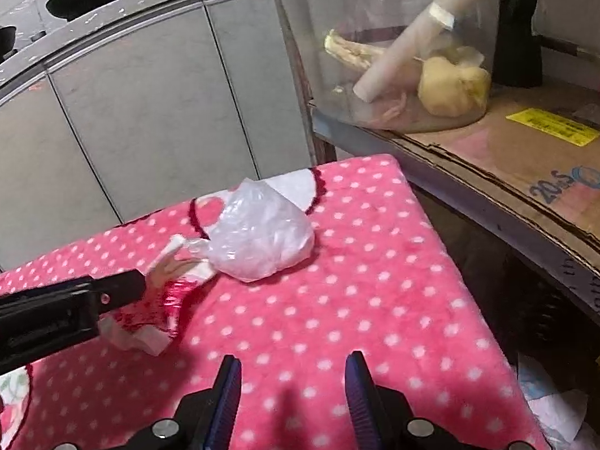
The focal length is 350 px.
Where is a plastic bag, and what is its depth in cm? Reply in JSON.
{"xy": [261, 236], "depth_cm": 20.6}
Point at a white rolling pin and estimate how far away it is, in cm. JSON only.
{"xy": [427, 27], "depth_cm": 24.5}
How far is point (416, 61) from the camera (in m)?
0.281
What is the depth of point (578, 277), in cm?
16.4
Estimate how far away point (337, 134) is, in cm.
37.8
